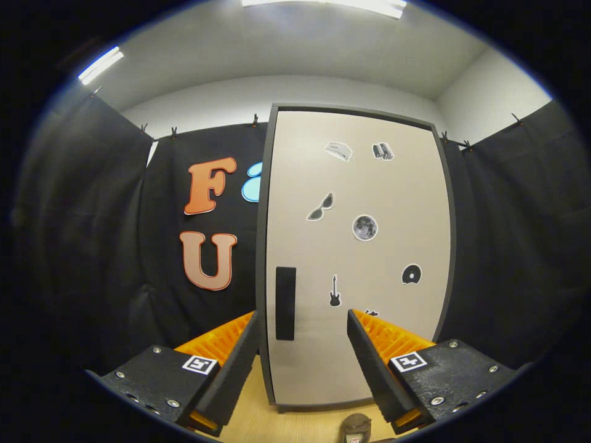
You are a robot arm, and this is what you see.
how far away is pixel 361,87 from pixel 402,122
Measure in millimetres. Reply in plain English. ~1593 millimetres
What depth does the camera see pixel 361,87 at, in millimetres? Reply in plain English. Depth: 1360 millimetres.
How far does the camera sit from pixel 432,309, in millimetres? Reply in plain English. 279 millimetres from the camera.
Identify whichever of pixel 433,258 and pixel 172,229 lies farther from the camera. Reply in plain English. pixel 172,229
